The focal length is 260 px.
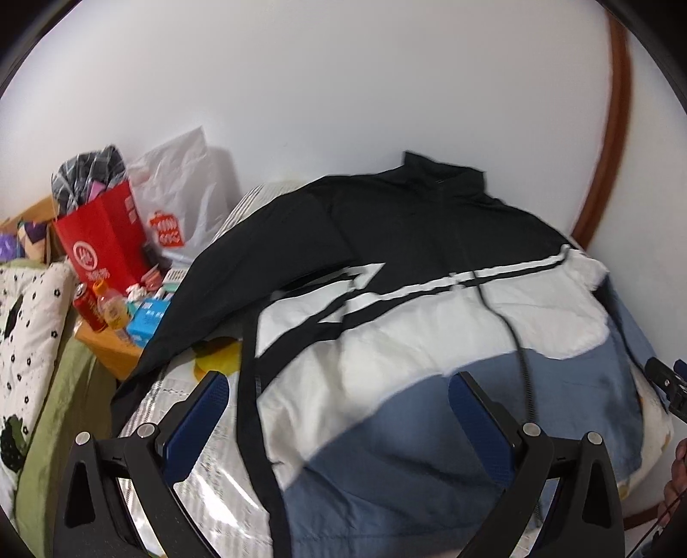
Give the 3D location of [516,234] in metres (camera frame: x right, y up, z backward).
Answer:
(0.375, 0.132, -0.463)

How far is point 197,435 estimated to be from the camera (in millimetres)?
71

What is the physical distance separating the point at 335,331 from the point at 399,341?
0.068m

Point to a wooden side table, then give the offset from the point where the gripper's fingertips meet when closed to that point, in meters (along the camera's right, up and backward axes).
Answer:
(116, 348), offset (-0.501, -0.082, -0.292)

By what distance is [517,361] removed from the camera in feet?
0.739

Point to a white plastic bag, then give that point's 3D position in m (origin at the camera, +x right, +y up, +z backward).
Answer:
[180,193], at (-0.344, 0.220, -0.461)

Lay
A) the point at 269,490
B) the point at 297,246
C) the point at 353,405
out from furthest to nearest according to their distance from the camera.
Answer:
1. the point at 297,246
2. the point at 353,405
3. the point at 269,490

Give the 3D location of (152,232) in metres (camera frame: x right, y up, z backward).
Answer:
(-0.461, 0.155, -0.512)

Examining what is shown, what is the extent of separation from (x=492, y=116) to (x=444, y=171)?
0.197m

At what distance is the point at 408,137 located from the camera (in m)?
0.492

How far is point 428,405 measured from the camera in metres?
0.204

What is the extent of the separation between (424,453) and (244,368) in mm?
168

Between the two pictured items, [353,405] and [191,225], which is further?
[191,225]

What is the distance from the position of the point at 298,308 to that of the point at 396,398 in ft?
0.442

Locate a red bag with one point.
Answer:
(103, 236)

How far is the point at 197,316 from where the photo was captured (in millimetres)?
272

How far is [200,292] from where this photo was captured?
0.994 feet

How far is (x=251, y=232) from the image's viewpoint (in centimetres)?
37.6

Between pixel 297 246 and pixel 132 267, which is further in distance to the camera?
pixel 132 267

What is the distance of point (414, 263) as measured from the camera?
0.366 metres

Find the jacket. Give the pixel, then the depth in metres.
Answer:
(387,335), 0.274 metres
